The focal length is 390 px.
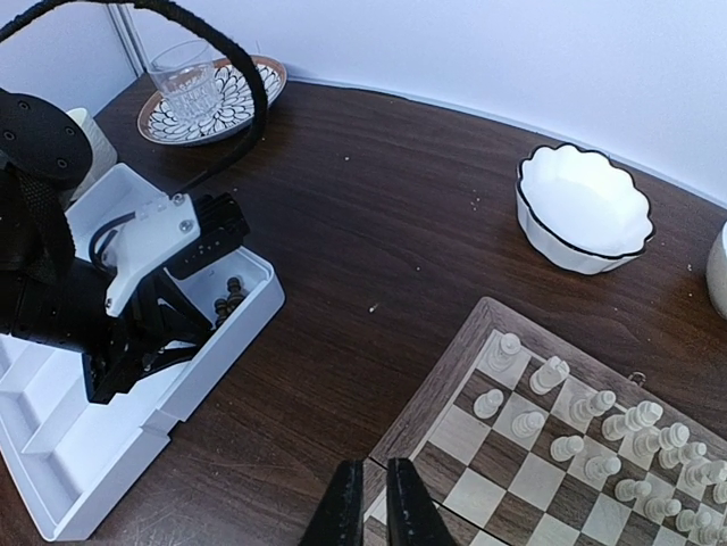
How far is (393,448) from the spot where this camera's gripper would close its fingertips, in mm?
141

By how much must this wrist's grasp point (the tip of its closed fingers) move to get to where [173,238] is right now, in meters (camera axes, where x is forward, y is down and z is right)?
(0.094, -0.071, -0.106)

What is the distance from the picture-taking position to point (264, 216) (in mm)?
361

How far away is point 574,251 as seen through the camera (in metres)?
0.275

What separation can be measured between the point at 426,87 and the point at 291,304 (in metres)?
0.335

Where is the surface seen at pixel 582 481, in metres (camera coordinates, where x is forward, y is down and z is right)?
(0.198, 0.137, 0.138)

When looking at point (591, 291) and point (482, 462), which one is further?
point (591, 291)

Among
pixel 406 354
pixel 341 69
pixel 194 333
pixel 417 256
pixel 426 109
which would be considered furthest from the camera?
pixel 341 69

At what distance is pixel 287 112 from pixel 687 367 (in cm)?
52.3

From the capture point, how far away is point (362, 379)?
27.3 cm

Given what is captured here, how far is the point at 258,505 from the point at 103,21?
2.626ft

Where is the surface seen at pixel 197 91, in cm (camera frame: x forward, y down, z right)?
(41.2, -22.1, -21.4)

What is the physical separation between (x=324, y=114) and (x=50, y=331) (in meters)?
0.386

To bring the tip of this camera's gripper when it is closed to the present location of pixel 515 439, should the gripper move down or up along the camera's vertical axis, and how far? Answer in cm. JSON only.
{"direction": "down", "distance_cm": 5.4}

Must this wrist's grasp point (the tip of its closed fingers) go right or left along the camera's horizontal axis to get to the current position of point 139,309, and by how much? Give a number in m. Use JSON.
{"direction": "left", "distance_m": 0.134}

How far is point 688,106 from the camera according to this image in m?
0.312

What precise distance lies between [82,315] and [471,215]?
32.1 cm

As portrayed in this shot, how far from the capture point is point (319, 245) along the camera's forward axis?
340mm

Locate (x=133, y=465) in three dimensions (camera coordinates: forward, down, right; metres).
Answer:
(0.219, 0.142, -0.171)

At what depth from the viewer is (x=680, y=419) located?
0.703 feet

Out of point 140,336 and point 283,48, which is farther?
point 283,48

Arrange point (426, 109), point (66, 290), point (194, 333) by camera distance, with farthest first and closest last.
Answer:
point (426, 109) → point (194, 333) → point (66, 290)

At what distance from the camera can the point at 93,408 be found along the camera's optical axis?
0.840 ft

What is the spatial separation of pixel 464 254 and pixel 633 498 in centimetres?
24.0

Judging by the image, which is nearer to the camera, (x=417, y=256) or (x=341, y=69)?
(x=417, y=256)

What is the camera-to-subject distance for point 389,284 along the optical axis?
0.314 metres

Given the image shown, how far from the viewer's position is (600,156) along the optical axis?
0.330 m
